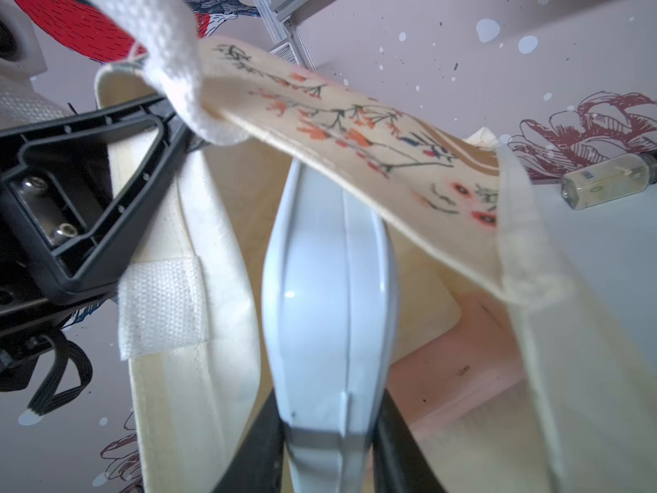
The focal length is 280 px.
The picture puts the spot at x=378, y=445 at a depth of 8 centimeters.
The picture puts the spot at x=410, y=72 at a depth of 52 centimeters.
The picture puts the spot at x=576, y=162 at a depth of 47 centimeters.
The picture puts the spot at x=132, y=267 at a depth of 12 centimeters.
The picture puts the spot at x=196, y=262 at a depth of 12 centimeters.
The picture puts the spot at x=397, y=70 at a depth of 53 centimeters.
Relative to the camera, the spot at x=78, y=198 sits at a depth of 12 centimeters.
